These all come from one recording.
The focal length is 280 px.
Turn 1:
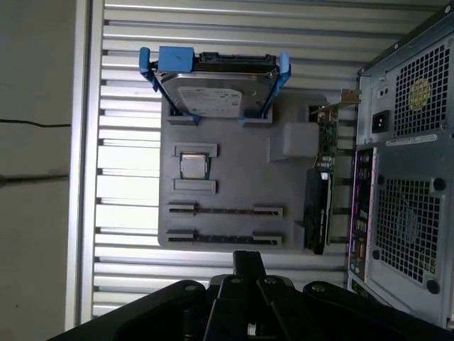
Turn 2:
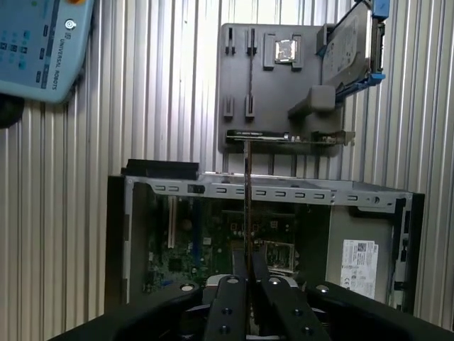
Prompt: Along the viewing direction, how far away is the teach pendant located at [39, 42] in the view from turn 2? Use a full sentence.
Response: From where the picture was taken, the teach pendant located at [39, 42] in the view from turn 2 is about 43.5 cm away.

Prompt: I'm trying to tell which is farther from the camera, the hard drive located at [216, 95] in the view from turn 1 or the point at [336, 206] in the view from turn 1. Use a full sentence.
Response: As for the hard drive located at [216, 95] in the view from turn 1 and the point at [336, 206] in the view from turn 1, the farther away is the point at [336, 206] in the view from turn 1.

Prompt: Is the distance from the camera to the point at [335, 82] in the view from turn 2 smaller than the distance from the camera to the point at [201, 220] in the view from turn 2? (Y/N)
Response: Y

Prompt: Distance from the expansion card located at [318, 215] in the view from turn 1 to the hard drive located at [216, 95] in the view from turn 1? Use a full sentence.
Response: In the real scene, the hard drive located at [216, 95] in the view from turn 1 and the expansion card located at [318, 215] in the view from turn 1 are separated by 16.2 cm, point to point.

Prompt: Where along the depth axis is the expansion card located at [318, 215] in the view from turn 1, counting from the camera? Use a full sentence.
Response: Measured from the camera, the expansion card located at [318, 215] in the view from turn 1 is 29.6 cm away.

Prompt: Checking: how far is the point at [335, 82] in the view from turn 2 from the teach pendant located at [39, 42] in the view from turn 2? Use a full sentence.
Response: Taking depth into account, the point at [335, 82] in the view from turn 2 and the teach pendant located at [39, 42] in the view from turn 2 are 45.9 cm apart.

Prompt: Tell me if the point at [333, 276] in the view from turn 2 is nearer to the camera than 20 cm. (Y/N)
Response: N

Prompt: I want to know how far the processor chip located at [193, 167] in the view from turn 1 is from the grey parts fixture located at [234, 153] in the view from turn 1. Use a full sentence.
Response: Taking depth into account, the processor chip located at [193, 167] in the view from turn 1 and the grey parts fixture located at [234, 153] in the view from turn 1 are 5.6 cm apart.

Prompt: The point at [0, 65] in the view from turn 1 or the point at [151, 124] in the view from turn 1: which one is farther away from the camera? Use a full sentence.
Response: Of the point at [0, 65] in the view from turn 1 and the point at [151, 124] in the view from turn 1, the camera is farther from the point at [0, 65] in the view from turn 1.

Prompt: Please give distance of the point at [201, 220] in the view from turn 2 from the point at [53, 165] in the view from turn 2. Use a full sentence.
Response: The estimated distance from the point at [53, 165] in the view from turn 2 to the point at [201, 220] in the view from turn 2 is 27.5 cm.

